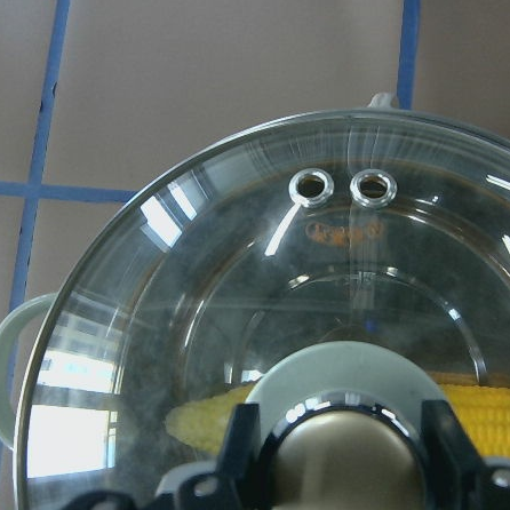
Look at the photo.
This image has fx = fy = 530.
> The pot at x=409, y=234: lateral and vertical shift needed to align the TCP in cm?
Right 3cm, up 5cm
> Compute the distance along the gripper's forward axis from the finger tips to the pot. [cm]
7cm
